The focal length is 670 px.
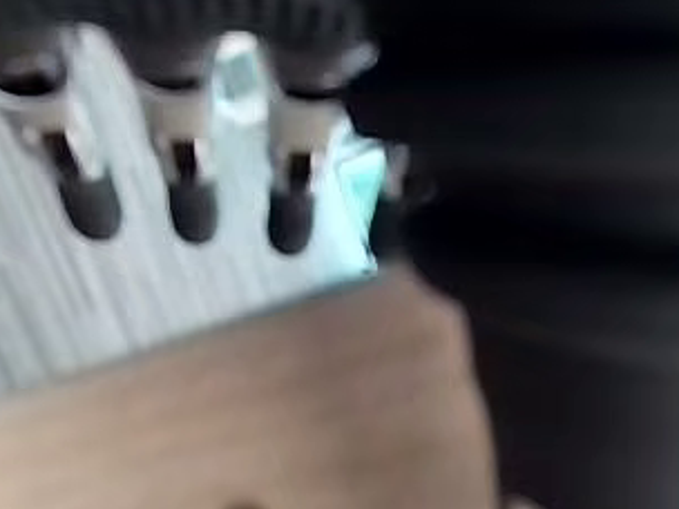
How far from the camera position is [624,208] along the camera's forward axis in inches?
1.80

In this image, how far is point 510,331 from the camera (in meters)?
0.055

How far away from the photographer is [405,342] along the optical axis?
0.392ft

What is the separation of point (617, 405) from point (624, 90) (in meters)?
0.024

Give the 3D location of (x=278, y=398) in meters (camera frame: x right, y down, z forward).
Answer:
(-0.011, 0.026, 0.121)

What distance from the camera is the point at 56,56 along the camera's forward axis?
0.299 feet

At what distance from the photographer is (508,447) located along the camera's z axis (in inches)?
2.43

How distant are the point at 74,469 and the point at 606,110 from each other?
0.374 feet

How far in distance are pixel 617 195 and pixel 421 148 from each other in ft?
0.044

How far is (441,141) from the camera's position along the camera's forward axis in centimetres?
4.9

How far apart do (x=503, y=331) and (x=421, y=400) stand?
0.213 ft

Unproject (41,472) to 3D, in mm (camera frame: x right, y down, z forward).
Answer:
(-57, 41, 121)

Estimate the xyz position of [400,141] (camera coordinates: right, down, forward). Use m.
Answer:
(0.004, -0.008, 0.052)

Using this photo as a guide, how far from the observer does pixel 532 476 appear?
0.059 meters

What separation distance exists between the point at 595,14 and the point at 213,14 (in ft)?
0.114

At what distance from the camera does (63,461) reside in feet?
0.398

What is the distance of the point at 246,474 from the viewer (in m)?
0.120

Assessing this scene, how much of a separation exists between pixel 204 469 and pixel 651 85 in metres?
0.103
